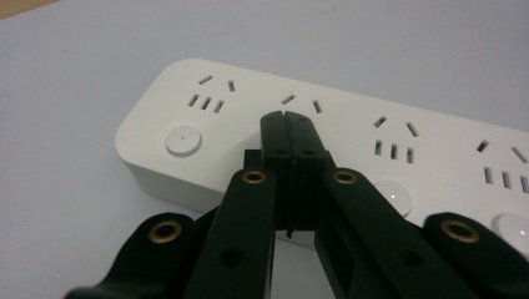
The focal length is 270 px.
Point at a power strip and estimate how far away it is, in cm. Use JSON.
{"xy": [443, 162], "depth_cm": 10.9}
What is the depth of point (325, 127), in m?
0.118
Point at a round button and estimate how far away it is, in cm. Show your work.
Position in the image: (182, 140)
Opposite edges: (166, 141), (200, 141)
Size in the image = 200 - 166 = 34 px
Physical size ≈ 1.4 cm
Distance from the camera = focal length × physical size / size in the image = 270 × 1.4 / 34 = 11.1 cm
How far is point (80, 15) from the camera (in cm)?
22.2
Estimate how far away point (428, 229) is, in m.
0.061
